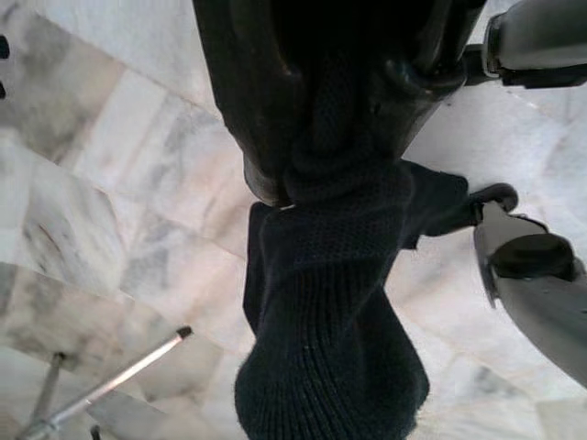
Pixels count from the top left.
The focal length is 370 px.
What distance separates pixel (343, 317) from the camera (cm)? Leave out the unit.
6.0
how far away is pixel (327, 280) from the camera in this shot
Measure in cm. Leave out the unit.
6.1
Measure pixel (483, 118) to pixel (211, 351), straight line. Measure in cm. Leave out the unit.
82.7
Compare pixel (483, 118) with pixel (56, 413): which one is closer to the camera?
pixel (483, 118)
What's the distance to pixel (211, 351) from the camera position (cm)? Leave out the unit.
96.0
